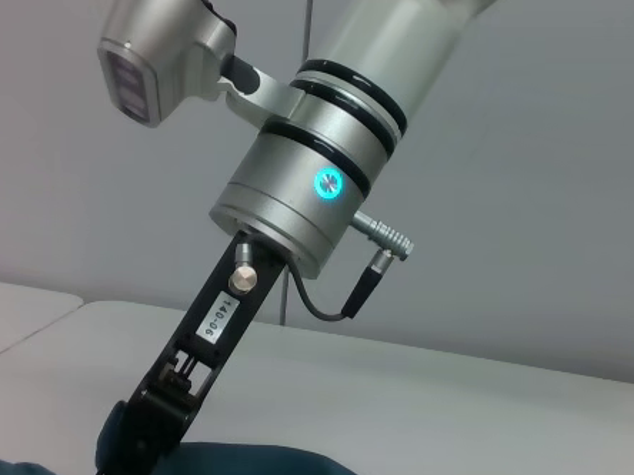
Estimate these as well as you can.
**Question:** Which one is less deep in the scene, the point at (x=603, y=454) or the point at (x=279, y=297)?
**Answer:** point at (x=603, y=454)

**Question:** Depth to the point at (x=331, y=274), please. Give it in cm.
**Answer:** 81.6

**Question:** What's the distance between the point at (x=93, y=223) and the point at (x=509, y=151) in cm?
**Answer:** 40.3

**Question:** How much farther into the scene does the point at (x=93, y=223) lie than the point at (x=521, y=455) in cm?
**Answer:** 25.2

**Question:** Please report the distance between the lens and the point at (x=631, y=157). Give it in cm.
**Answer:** 74.5

